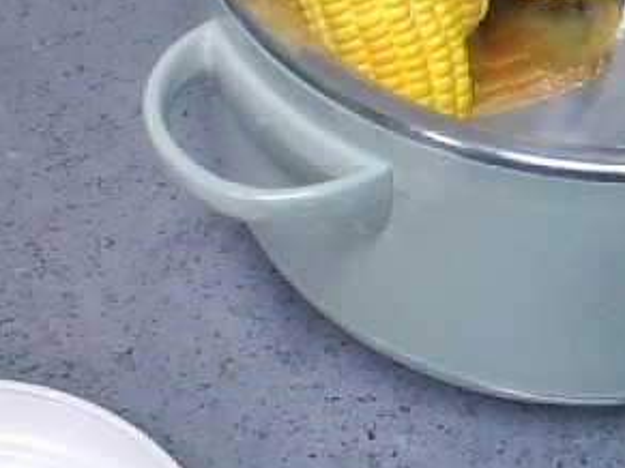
> What's the camera's distance to the point at (591, 451)?
Around 34.0 cm.
> What's the camera's distance to the point at (398, 65)?
Around 31.0 cm.
> What's the camera's distance to the point at (65, 93)?
Around 44.8 cm.
> What's the camera's distance to the point at (366, 177)?
Around 25.7 cm.
> What's the camera's distance to the point at (56, 333)?
Around 37.9 cm.
> What's the camera's distance to the point at (525, 9)?
Around 37.6 cm.
> camera to the point at (353, 305) distance pls
Around 32.1 cm.
> How far is the point at (398, 65) to the point at (366, 177)?
Around 6.5 cm.
